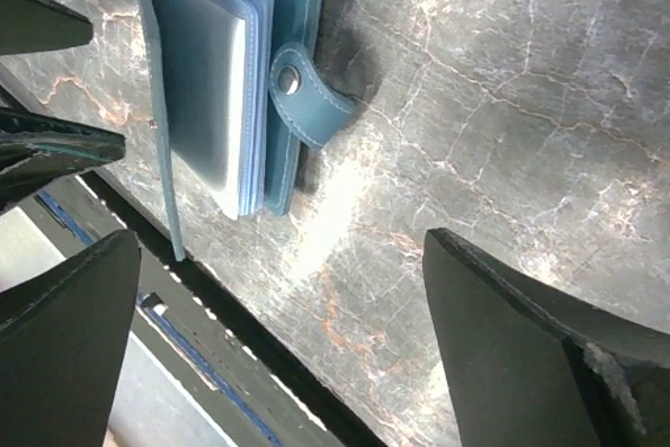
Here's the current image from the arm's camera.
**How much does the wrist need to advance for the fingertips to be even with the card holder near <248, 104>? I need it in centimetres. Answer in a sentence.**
The card holder near <248, 104> lies ahead of the gripper tips, along the gripper axis, by 6.6 centimetres.

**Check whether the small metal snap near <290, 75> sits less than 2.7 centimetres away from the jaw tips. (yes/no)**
no

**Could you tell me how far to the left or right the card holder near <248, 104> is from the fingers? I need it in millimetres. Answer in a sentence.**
The side-to-side move that centers the gripper on the card holder near <248, 104> is 12 millimetres to the left.

